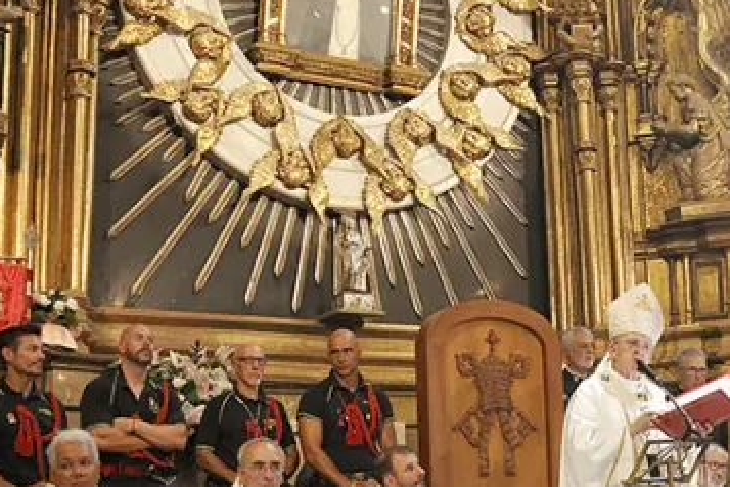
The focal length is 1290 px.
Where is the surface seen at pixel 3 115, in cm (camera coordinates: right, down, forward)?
(-208, -73, 766)

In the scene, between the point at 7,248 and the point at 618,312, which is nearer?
the point at 618,312

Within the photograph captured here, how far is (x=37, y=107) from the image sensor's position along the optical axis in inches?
333

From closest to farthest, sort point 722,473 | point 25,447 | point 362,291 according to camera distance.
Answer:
point 25,447 → point 722,473 → point 362,291

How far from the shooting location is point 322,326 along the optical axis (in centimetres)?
892

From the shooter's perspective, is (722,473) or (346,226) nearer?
(722,473)

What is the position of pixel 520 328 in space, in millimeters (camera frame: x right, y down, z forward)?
(957, 522, 7877)

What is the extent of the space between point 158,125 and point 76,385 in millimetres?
1957

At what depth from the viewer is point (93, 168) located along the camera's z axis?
857 centimetres

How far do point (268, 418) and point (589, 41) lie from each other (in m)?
4.63

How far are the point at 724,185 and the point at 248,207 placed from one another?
3.71 meters

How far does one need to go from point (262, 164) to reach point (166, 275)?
105 cm

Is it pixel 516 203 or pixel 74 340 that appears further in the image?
pixel 516 203

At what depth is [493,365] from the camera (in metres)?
7.77

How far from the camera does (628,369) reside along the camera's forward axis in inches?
240

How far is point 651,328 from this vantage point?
6.10 meters

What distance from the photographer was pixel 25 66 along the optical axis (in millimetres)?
8469

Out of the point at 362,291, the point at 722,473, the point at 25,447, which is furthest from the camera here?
the point at 362,291

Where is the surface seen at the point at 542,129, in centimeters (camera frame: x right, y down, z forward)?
(141, -90, 1019)

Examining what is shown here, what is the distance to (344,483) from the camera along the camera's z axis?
7003 mm

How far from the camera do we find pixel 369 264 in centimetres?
904

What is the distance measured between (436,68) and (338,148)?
1.19 metres

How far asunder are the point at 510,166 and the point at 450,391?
9.51 ft
